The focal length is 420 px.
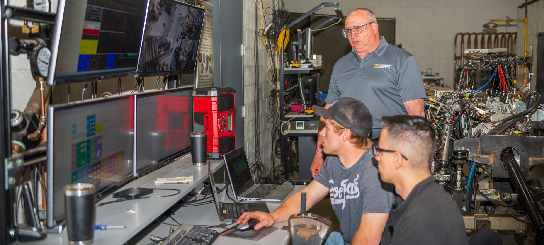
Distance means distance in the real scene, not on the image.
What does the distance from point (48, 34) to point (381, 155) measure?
4.46 ft

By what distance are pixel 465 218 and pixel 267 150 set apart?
2.72 meters

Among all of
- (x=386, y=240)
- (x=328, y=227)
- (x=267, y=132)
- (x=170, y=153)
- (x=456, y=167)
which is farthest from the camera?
(x=267, y=132)

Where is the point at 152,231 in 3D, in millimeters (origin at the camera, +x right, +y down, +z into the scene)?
(-582, 530, 2057)

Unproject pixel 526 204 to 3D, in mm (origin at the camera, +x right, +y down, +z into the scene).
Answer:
(1779, 572, 2947)

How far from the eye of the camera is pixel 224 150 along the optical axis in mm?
2740

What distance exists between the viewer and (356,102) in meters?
1.99

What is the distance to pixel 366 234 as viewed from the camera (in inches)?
69.6

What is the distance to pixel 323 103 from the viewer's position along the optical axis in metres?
5.57

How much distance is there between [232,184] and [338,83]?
1.06 meters

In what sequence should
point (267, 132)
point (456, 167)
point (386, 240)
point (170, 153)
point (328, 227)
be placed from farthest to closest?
point (267, 132), point (456, 167), point (170, 153), point (386, 240), point (328, 227)

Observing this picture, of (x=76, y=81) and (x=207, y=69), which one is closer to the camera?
(x=76, y=81)

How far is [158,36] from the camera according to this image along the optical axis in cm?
223

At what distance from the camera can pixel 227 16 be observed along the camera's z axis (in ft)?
13.4

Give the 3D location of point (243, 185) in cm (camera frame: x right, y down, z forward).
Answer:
(-17, 39, 258)

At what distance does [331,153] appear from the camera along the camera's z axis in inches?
78.9

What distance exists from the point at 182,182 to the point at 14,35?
980mm

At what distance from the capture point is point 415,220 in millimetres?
1426

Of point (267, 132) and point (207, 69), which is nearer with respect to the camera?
point (207, 69)

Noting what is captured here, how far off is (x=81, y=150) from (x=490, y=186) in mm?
3386

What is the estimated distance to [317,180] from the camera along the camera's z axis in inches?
89.0

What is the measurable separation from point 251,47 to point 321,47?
2480 mm

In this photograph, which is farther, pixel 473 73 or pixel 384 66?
pixel 473 73
